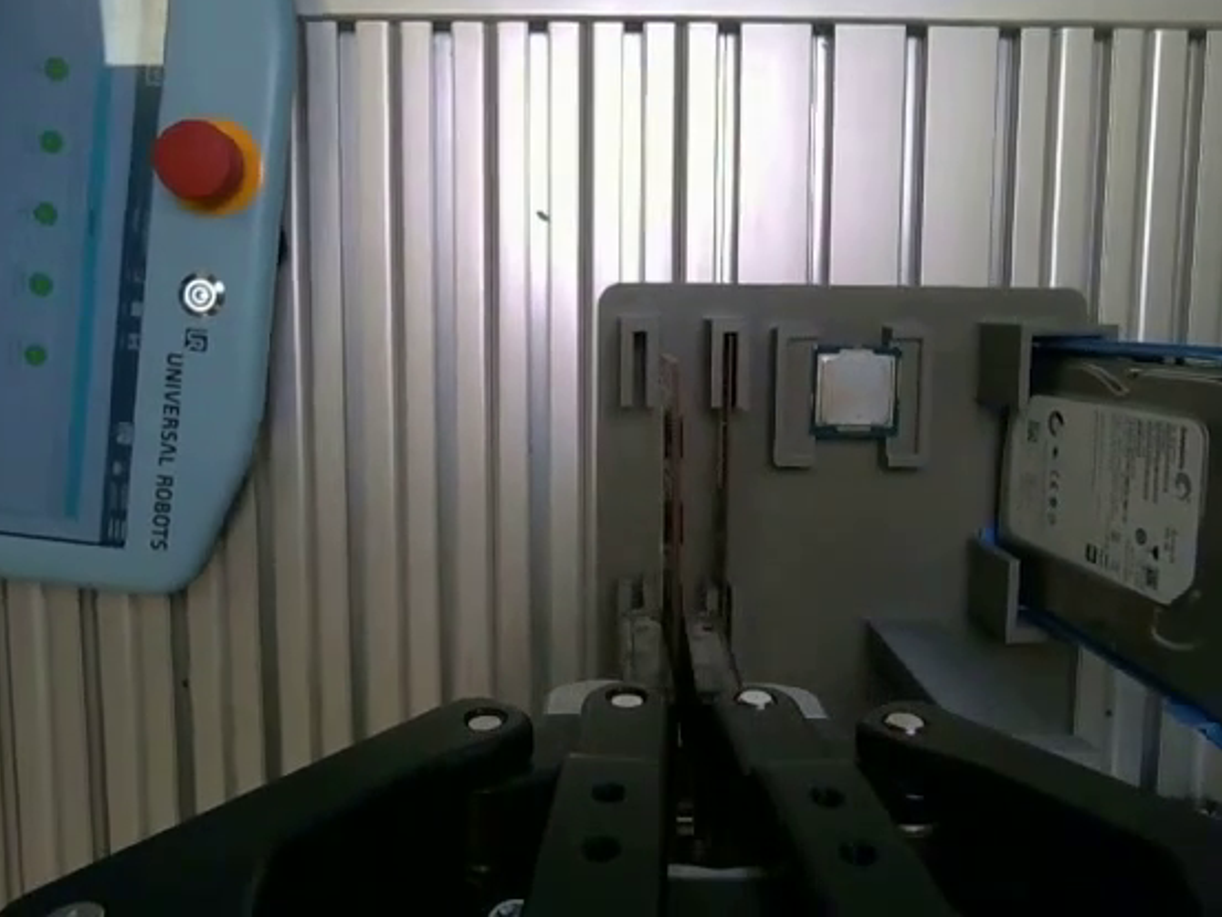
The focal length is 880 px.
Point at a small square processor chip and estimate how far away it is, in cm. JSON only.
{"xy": [858, 392], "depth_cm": 35.4}
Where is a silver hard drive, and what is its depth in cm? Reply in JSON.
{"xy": [1136, 522], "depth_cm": 27.5}
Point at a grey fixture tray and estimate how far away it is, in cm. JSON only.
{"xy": [783, 564], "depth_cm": 37.1}
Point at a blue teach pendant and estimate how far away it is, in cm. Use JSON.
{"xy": [78, 233], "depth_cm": 33.6}
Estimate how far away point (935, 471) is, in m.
0.368
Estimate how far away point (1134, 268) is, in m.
0.369
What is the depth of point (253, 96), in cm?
32.9
